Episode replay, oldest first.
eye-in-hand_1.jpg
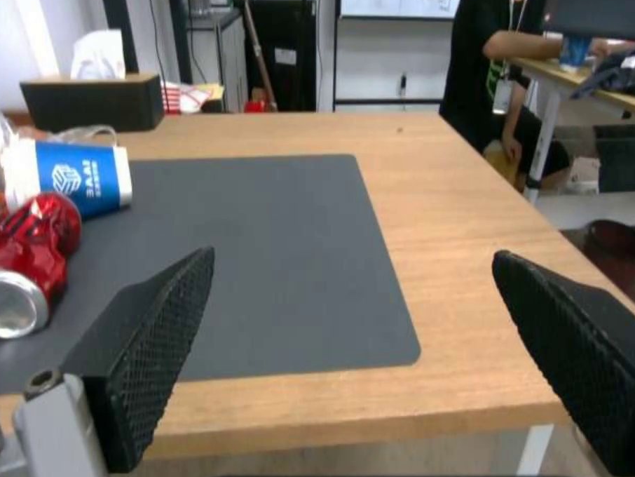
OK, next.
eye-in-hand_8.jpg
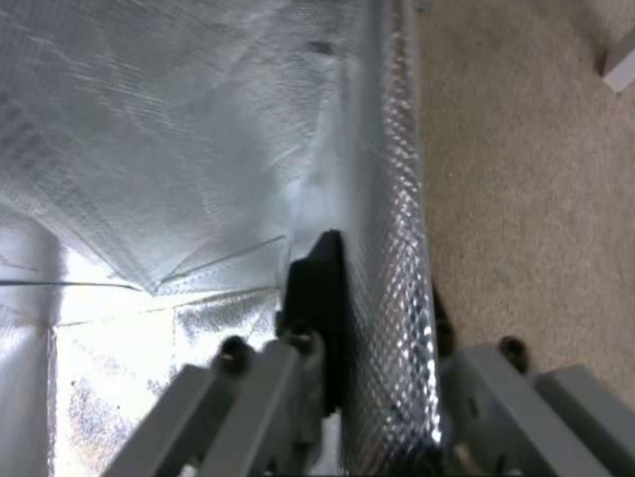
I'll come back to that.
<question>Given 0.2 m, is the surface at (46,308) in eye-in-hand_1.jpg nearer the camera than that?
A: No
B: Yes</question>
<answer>A</answer>
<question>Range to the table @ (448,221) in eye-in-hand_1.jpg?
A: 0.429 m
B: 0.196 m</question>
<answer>A</answer>
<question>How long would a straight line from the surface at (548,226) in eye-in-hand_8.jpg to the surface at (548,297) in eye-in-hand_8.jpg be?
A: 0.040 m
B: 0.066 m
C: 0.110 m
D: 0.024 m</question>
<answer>B</answer>
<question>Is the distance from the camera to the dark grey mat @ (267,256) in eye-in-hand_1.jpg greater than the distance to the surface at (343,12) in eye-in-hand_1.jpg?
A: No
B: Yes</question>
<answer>A</answer>
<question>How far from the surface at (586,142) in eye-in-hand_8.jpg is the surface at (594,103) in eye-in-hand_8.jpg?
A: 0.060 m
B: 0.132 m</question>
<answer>A</answer>
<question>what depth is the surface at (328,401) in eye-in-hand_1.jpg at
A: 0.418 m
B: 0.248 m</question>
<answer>B</answer>
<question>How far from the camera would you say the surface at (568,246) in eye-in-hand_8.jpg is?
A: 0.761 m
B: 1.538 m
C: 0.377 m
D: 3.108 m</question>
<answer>C</answer>
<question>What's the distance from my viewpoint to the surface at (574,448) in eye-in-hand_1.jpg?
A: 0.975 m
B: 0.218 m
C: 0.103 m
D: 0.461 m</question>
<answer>A</answer>
